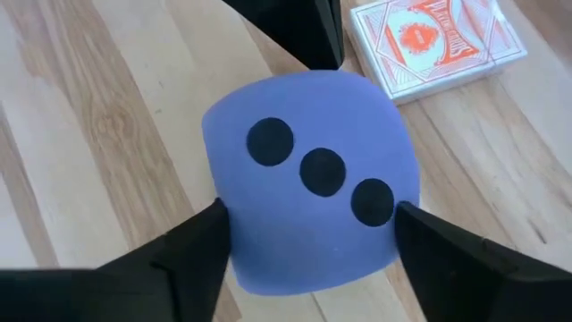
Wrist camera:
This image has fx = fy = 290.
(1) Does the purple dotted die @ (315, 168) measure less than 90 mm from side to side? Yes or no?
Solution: Yes
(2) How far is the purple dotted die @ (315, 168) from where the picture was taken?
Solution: Approx. 98 mm
